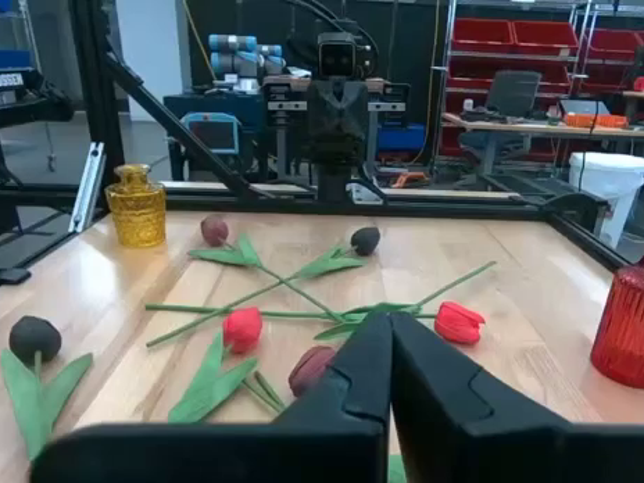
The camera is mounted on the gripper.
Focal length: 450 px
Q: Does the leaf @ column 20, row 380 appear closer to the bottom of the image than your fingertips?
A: yes
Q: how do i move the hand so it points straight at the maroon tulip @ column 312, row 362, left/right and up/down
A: left: 3.7 centimeters and down: 14.2 centimeters
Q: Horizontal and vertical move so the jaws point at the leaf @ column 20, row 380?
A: left: 23.8 centimeters and down: 13.6 centimeters
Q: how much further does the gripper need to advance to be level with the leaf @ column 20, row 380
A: 16.1 centimeters
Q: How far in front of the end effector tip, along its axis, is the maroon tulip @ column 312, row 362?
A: 19.3 centimeters
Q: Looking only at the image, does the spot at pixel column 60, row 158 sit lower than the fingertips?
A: no
